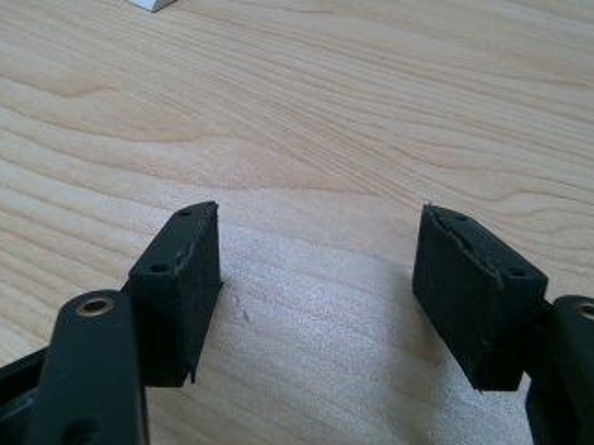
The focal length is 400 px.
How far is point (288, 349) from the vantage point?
9.8 cm

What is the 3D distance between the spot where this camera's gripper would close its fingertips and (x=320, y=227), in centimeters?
0.8

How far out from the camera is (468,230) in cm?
7.9

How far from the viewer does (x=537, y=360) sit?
0.216 ft

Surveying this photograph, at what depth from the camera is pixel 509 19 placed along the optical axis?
191 mm

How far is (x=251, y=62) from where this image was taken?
0.17 meters

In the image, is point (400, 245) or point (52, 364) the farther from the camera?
point (400, 245)

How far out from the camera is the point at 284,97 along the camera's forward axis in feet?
0.50

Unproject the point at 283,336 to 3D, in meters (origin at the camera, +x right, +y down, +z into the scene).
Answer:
(-0.003, 0.028, 0.100)

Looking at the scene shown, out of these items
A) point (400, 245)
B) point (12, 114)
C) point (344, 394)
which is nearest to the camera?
point (344, 394)

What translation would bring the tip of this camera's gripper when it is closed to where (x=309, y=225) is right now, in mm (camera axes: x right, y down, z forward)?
(-2, -6, 7)

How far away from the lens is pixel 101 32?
6.93 inches

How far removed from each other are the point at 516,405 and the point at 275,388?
0.179ft

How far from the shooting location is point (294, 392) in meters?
0.09

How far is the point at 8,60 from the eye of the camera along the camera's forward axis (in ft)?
0.53

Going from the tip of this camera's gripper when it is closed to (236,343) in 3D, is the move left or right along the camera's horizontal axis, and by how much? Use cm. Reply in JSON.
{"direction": "left", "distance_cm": 2.0}

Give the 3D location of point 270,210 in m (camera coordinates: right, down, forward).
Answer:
(-0.008, -0.004, 0.122)

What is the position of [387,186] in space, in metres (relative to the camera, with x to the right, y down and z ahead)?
(0.028, -0.011, 0.129)

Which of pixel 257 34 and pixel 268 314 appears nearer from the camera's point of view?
pixel 268 314

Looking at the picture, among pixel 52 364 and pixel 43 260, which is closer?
pixel 52 364

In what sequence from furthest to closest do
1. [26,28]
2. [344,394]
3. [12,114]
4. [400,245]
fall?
1. [26,28]
2. [12,114]
3. [400,245]
4. [344,394]

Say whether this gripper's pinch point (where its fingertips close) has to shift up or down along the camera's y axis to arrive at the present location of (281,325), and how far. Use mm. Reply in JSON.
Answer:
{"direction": "down", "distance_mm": 19}

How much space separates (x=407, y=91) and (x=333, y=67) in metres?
0.03

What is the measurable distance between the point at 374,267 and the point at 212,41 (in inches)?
4.91

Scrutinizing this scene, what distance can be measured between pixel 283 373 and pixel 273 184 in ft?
0.19

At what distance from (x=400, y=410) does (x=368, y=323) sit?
0.02 m
